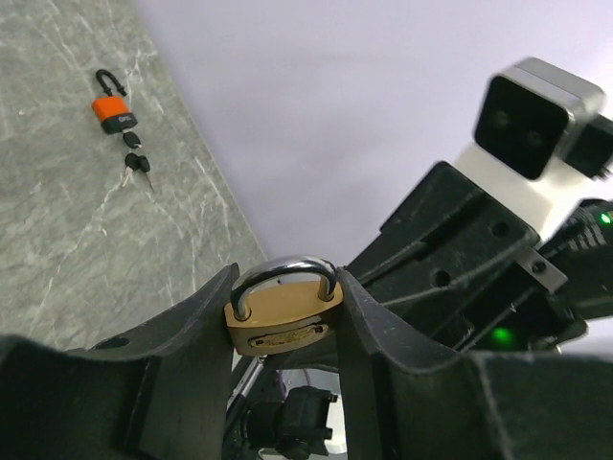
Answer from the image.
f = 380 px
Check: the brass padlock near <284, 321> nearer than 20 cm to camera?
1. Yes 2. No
1

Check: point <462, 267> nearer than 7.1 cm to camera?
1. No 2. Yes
1

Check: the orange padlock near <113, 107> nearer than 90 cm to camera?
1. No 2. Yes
2

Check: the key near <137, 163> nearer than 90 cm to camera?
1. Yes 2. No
1

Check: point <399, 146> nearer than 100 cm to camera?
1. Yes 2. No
1

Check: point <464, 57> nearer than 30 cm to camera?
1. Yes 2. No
2

